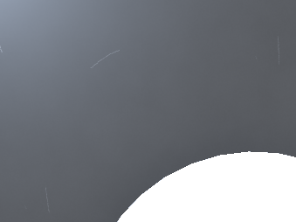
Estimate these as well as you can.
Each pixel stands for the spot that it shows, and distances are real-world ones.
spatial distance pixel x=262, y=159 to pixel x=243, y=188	22 mm
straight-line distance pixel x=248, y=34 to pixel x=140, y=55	59 mm
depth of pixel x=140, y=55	209 mm
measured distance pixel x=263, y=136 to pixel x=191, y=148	41 mm
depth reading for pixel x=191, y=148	210 mm
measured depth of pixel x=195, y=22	207 mm
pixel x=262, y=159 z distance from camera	186 mm
